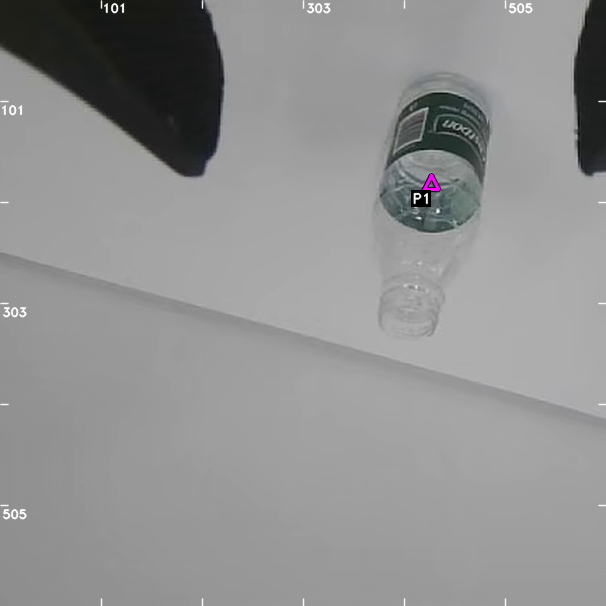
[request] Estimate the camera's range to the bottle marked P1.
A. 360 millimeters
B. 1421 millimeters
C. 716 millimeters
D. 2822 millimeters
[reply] A.
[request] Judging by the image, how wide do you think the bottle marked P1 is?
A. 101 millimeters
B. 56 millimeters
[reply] B.
